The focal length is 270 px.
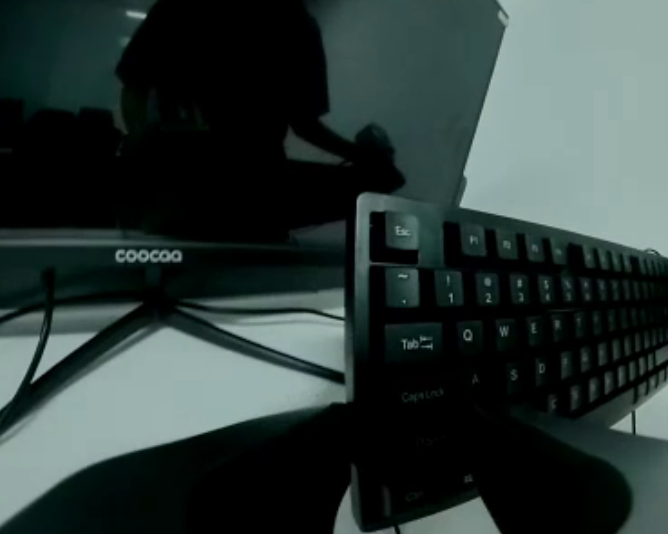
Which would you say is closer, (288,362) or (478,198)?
(288,362)

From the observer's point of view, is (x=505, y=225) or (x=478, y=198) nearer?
(x=505, y=225)

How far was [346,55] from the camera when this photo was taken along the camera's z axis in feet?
0.62

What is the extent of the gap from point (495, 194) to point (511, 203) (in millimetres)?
59

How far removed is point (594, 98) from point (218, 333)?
2.915 feet

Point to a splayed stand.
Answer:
[100, 348]

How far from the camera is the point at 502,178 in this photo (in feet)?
2.14

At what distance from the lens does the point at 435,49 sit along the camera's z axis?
0.22 m

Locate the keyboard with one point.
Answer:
(533, 337)

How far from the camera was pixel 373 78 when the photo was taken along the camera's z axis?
20.8cm

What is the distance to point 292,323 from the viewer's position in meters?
0.34

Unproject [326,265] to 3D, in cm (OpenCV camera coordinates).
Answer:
(-0.7, -0.2, 26.0)

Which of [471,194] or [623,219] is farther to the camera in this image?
[471,194]

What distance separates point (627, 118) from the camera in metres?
0.35

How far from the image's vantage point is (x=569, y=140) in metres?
0.48

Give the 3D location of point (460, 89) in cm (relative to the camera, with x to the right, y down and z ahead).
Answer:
(13.3, -20.5, 25.4)

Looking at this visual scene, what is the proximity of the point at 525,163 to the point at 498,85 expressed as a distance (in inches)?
10.61

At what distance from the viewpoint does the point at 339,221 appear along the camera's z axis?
0.828ft

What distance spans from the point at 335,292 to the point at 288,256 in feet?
0.69
